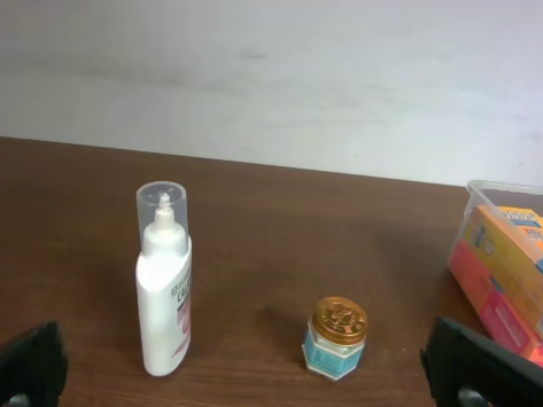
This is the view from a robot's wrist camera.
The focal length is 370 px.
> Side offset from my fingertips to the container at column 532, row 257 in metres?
Right 0.227 m
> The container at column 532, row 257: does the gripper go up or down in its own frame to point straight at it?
Down
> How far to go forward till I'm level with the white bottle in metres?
0.118 m
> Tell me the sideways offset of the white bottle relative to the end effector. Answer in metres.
Left 0.051 m
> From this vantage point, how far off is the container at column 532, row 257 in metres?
0.296 m
